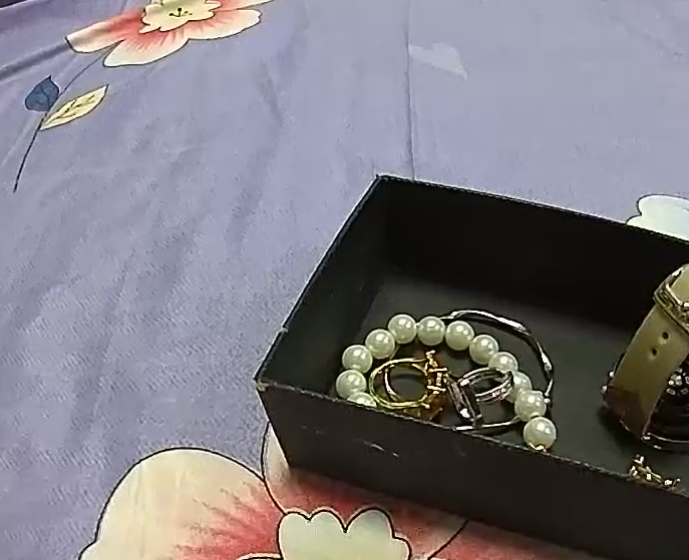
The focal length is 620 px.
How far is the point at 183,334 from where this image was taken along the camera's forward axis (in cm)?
21.9

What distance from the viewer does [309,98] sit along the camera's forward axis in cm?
32.8

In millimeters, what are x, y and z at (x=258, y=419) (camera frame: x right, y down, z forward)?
(-27, 44, 190)

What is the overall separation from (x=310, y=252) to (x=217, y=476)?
9.8 centimetres

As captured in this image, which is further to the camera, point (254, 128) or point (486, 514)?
point (254, 128)

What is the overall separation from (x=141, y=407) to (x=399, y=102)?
0.673 feet

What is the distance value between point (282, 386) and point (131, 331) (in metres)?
0.100

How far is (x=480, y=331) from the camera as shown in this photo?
208mm

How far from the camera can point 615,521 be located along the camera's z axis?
0.133 m

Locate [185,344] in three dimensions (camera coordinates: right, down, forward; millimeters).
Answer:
(-57, 22, 215)

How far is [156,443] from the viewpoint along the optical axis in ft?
0.610

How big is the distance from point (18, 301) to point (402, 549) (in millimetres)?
194

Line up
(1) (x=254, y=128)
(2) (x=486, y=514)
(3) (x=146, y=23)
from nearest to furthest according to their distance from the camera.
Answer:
(2) (x=486, y=514) < (1) (x=254, y=128) < (3) (x=146, y=23)

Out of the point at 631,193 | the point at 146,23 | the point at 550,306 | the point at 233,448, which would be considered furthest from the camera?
the point at 146,23

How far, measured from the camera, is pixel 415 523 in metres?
0.161

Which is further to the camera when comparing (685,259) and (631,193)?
(631,193)

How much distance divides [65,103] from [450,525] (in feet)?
1.169

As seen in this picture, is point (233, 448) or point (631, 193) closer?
point (233, 448)

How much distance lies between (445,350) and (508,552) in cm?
7.3

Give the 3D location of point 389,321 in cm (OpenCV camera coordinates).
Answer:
(1.6, 1.4, 21.5)

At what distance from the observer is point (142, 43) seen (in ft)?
1.380

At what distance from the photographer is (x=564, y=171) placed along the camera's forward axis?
0.268 metres

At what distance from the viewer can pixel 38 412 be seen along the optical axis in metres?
0.200
